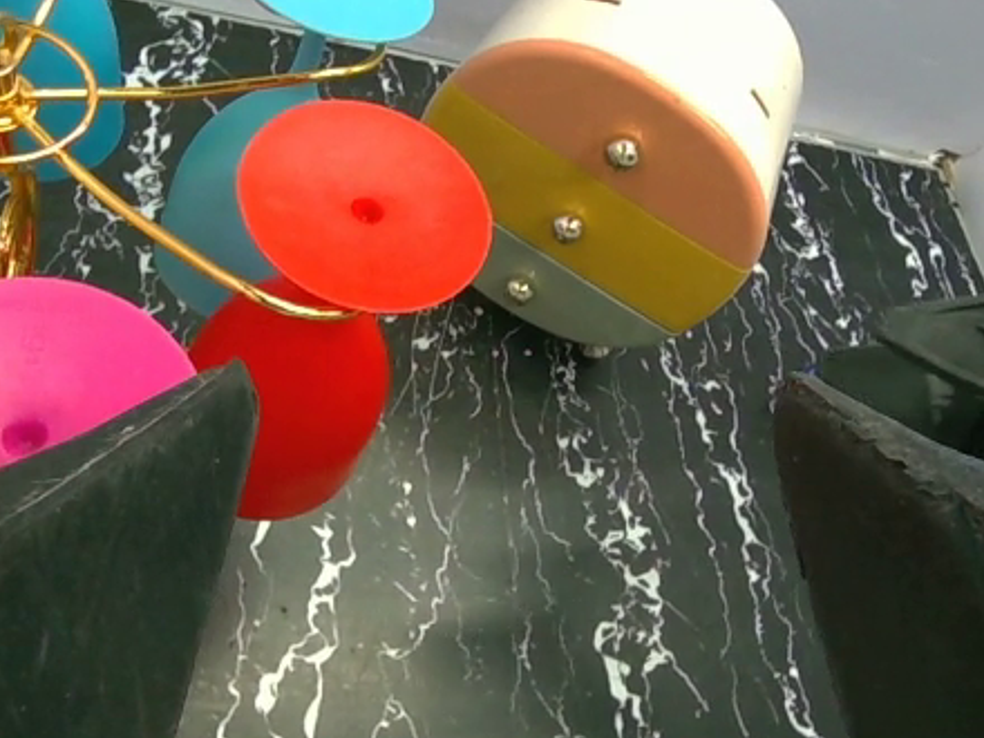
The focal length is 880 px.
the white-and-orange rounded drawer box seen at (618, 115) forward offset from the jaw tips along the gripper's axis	31.2 cm
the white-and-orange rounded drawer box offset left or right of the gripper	right: 5.5 cm
